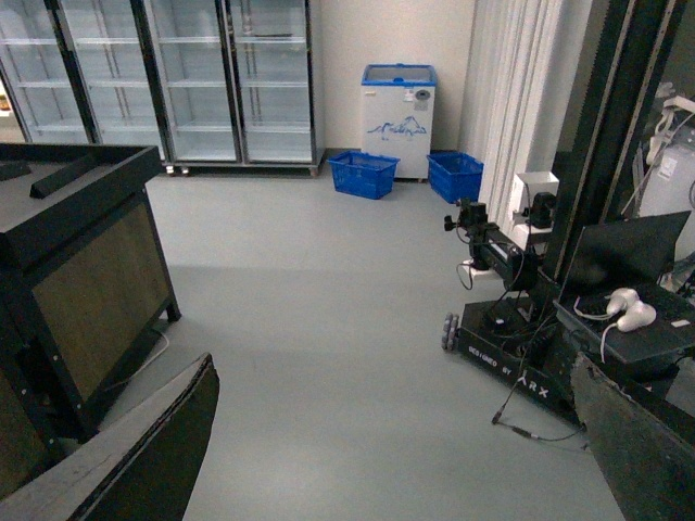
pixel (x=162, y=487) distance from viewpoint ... 8 centimetres
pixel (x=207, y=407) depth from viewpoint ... 9 centimetres
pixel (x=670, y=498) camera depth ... 7 centimetres
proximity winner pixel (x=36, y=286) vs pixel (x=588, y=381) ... Pixel (x=588, y=381)
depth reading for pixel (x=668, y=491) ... 7 centimetres
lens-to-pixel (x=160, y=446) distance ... 8 centimetres
